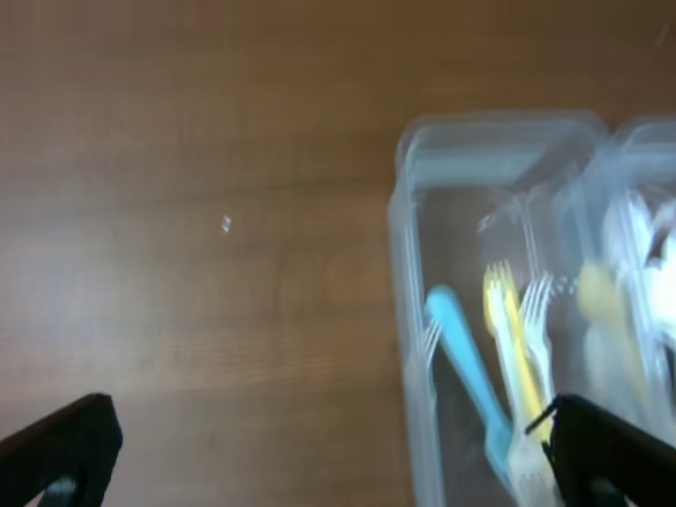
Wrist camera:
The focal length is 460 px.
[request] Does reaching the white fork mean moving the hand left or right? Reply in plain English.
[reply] Right for the white fork.
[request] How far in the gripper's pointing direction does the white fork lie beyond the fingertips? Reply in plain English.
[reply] Roughly 236 millimeters ahead of the tips.
